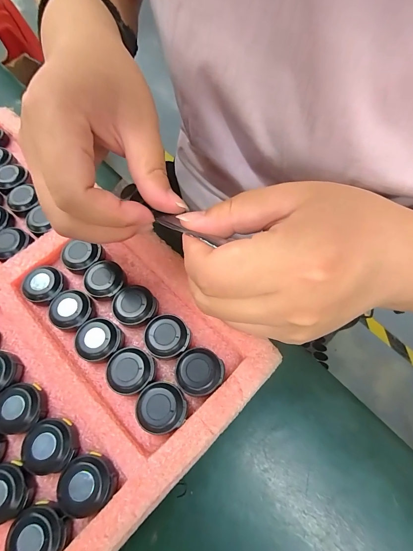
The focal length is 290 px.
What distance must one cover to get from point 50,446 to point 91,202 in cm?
14.0

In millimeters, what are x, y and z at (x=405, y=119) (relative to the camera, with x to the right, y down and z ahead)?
(104, -81, 153)

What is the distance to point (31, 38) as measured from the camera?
1200 mm

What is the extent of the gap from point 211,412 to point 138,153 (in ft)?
0.498

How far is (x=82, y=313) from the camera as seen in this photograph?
201 millimetres

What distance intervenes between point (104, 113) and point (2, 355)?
16.5 cm

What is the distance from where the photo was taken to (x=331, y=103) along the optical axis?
0.537 ft

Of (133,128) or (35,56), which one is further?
(35,56)

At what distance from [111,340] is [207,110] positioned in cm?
18.1

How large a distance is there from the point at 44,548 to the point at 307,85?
11.22 inches

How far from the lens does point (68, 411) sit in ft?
0.593

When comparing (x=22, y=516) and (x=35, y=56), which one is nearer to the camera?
(x=22, y=516)

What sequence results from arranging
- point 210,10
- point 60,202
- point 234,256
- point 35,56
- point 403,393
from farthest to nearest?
point 35,56
point 403,393
point 210,10
point 60,202
point 234,256

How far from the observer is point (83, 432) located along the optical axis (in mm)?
175

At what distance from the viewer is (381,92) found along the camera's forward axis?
0.151m

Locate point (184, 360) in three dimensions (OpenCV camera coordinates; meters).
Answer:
(-0.014, 0.055, 0.179)

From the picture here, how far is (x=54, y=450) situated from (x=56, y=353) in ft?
0.188

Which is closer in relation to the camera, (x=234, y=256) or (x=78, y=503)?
(x=234, y=256)

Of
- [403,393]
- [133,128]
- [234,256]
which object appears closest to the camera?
[234,256]

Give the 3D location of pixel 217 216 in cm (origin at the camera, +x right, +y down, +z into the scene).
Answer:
(0.6, -2.7, 14.0)

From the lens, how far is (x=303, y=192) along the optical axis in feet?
0.438

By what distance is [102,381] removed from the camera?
0.188 m

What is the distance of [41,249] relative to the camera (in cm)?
22.8
